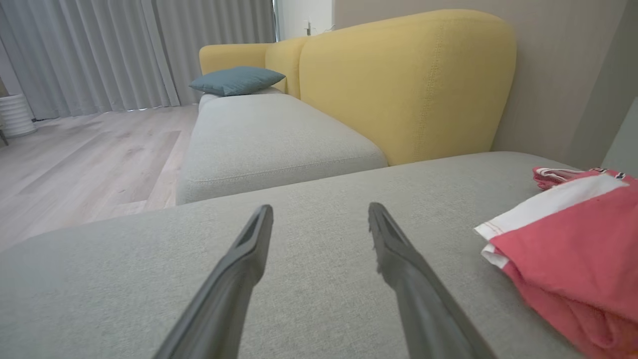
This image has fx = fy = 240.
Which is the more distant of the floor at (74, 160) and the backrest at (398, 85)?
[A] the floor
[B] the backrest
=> A
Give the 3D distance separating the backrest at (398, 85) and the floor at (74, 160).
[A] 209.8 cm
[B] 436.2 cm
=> A
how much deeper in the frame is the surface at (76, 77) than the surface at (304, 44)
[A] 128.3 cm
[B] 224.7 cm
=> A
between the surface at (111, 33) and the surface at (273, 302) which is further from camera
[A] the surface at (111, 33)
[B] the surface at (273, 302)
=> A
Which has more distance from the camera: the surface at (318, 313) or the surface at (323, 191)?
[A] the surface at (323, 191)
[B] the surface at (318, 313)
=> A
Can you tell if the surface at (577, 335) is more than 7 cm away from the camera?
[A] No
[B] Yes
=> B
